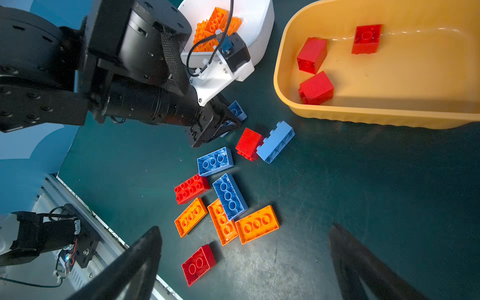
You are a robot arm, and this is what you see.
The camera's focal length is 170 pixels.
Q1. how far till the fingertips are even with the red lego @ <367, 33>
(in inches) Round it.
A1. 10 in

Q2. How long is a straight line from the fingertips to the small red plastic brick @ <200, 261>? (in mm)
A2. 233 mm

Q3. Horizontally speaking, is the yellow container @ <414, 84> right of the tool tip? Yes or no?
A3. Yes

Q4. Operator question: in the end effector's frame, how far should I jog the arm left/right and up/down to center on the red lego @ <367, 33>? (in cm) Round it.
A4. Right 20 cm; up 11 cm

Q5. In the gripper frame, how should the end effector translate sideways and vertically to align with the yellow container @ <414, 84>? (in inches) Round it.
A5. Right 10 in; up 2 in

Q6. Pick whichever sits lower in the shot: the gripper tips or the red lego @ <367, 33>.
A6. The gripper tips

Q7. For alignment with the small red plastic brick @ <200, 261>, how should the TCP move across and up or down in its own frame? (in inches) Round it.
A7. Left 3 in; down 8 in

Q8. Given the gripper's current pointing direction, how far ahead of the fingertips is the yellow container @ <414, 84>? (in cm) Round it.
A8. 18 cm

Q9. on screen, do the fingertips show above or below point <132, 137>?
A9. Below

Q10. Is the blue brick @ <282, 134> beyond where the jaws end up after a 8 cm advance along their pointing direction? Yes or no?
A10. Yes

